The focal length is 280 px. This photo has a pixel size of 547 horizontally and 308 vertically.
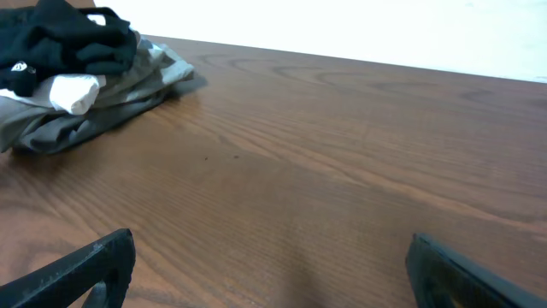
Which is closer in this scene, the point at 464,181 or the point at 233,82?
the point at 464,181

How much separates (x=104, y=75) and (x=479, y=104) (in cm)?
54.8

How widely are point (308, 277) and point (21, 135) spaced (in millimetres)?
408

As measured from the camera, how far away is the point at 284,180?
31.3cm

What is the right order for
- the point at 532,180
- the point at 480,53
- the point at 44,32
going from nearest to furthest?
the point at 532,180 → the point at 44,32 → the point at 480,53

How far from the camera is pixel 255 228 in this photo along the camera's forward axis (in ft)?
0.869

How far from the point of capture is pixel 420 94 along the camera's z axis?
443 millimetres

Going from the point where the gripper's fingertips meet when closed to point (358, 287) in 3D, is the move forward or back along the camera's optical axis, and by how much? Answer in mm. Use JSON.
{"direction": "forward", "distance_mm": 121}

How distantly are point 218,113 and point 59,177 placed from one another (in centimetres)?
22.5

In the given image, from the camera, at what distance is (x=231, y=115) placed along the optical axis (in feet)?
1.407

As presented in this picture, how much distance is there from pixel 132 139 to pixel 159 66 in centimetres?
15.4

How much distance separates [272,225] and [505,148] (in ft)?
0.977

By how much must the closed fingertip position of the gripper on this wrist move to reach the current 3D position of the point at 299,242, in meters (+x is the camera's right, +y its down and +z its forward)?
(0.026, 0.046, 0.155)

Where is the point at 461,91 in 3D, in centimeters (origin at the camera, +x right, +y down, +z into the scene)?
(30.7, -9.9, 44.3)

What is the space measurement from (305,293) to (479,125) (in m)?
0.330

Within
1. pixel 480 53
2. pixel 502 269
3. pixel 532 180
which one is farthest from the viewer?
pixel 480 53

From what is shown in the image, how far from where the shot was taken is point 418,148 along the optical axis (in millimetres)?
341

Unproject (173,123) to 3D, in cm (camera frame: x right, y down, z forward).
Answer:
(-15.0, -4.5, 42.5)

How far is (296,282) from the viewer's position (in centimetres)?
22.2

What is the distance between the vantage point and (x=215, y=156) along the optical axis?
355 millimetres

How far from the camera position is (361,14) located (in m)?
0.523

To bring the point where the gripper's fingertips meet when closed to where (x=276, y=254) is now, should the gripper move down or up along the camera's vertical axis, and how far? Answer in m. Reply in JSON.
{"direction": "down", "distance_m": 0.054}

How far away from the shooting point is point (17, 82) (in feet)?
1.098

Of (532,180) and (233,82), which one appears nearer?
(532,180)

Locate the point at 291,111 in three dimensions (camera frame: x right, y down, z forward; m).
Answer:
(0.032, -0.063, 0.429)

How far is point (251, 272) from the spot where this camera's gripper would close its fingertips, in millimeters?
152
